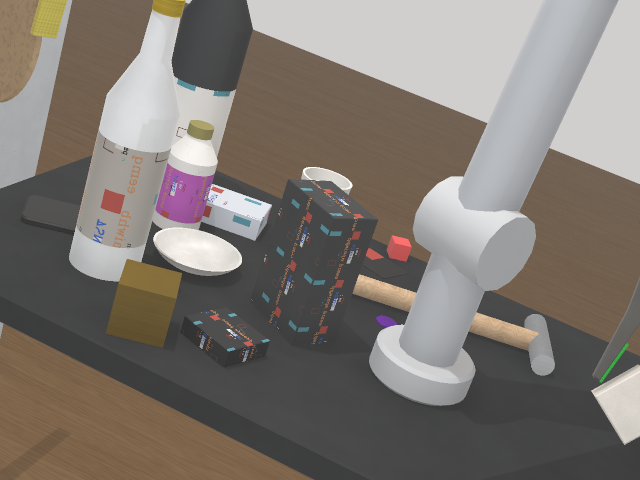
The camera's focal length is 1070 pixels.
Query: Measure the straight-line distance from the cube located at (399, 248) to the bowl located at (197, 251). I need it in metres.
Result: The direct distance between the cube located at (399, 248) and the bowl located at (197, 251) works out to 0.30 m.
Query: From the box located at (235, 212), how far is the block located at (144, 303), in metres?
Result: Between the box located at (235, 212) and the block located at (144, 303), the distance is 0.33 m.
Query: Please verify whether the lens is less than 2 m from the point at (336, 298). Return a boolean.
Result: true
Query: Say how much deeper the bowl located at (197, 251) sits than the block located at (144, 303). I need it in metres.
Result: The distance from the camera to the bowl located at (197, 251) exceeds that to the block located at (144, 303) by 0.23 m.
